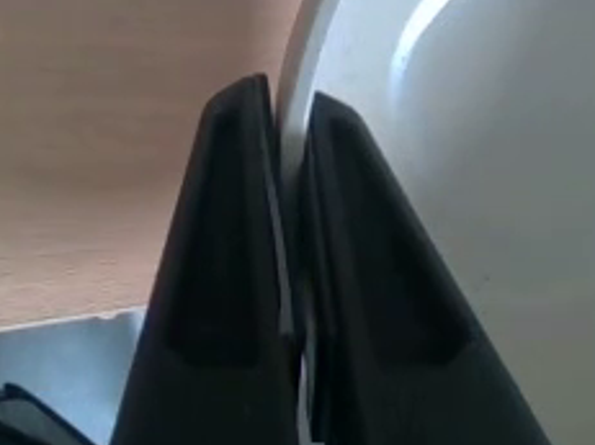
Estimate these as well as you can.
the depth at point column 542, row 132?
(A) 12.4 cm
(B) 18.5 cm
B
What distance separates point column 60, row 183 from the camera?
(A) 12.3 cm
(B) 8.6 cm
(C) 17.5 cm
C
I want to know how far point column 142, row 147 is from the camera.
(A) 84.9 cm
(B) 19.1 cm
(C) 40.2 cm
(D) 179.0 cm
B
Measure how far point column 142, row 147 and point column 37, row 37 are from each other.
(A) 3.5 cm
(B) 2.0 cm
A
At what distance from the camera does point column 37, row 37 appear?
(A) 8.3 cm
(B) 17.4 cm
B
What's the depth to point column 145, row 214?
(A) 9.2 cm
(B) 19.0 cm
B
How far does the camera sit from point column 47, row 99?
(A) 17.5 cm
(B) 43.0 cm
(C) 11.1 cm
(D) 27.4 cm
A
